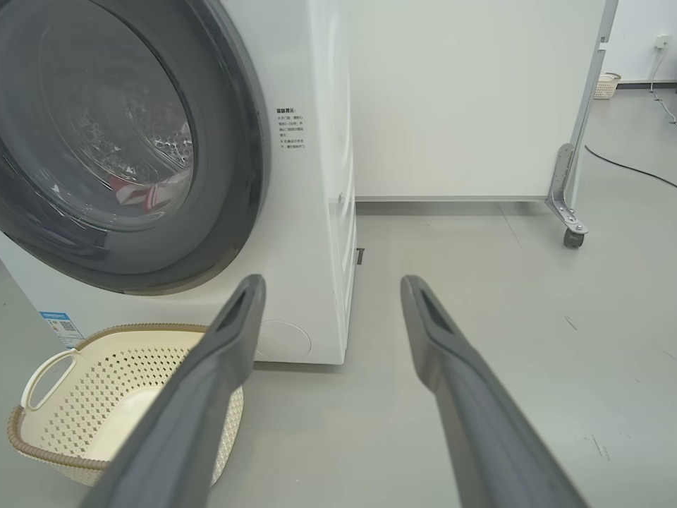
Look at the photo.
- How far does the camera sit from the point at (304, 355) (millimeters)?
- 604 mm
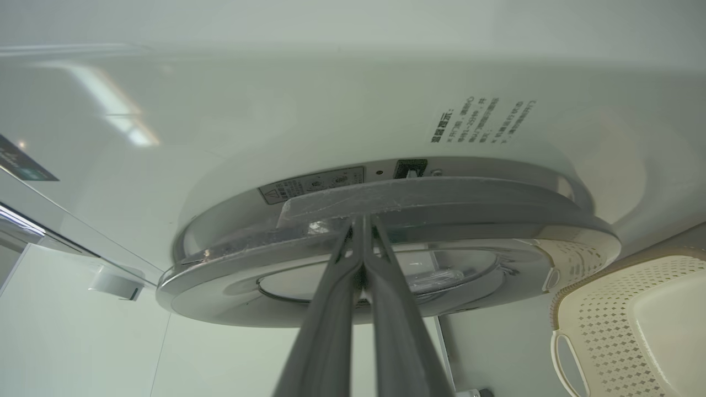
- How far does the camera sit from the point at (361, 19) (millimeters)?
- 83 mm
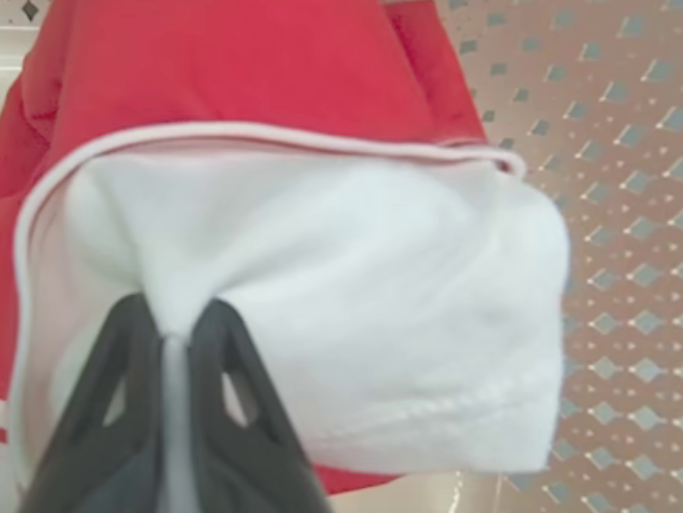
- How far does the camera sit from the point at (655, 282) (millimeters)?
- 181 mm
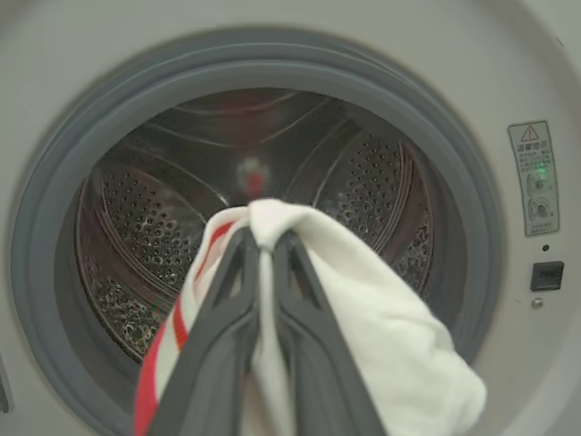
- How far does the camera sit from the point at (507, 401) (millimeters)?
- 329 mm
